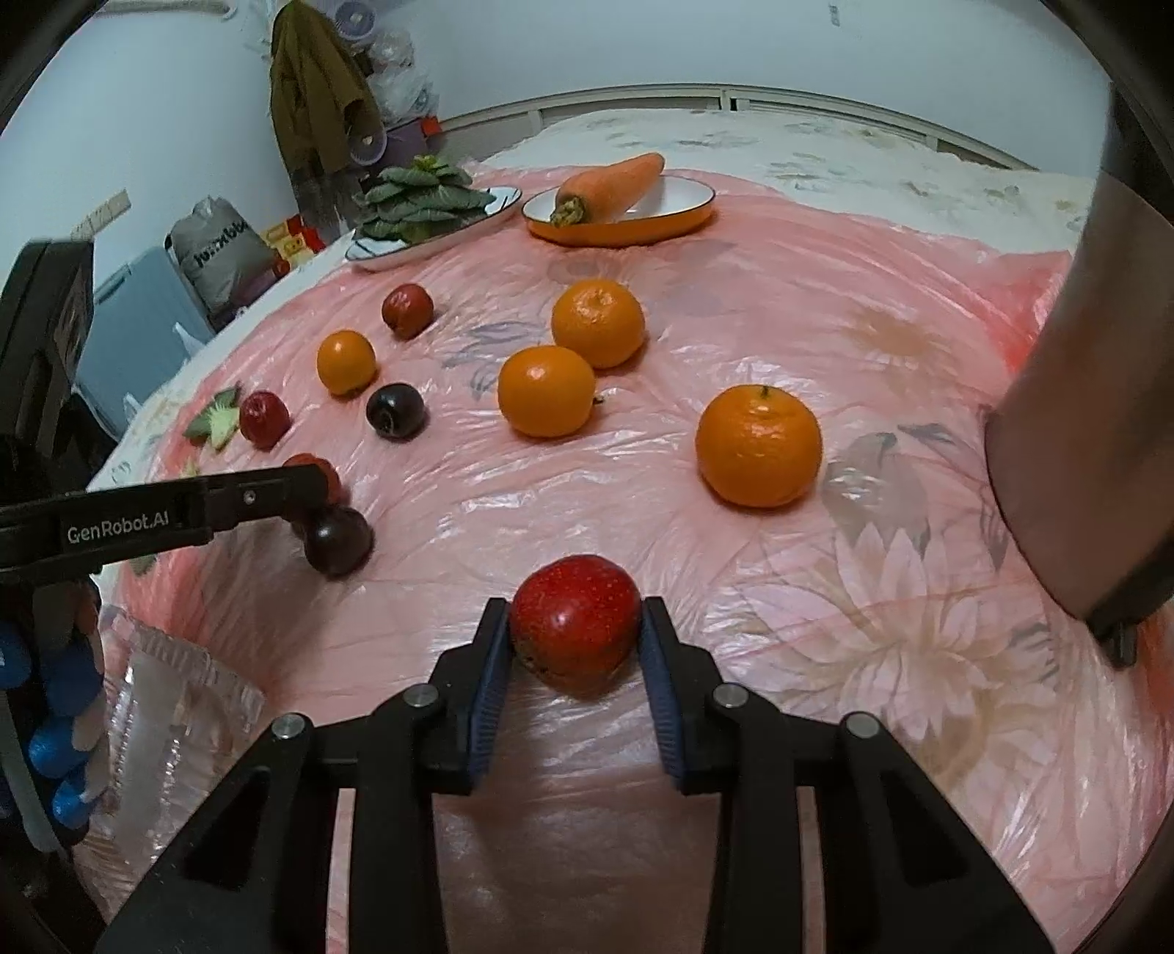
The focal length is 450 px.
Sweeping the gripper from the image's left edge toward its right edge, which object does it meet first, the red apple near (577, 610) or the orange near (760, 442)?
the red apple
Working leftmost-first in the camera view, which should be grasped before the other, the red apple or the orange near (760, 442)?
the red apple
Suppose a sound pulse were emitted from the camera. Which would it hit later, the carrot or the orange near (760, 442)?
the carrot
A robot reported the orange near (760, 442) as the more distant object compared with the carrot. Was that report accurate?
no
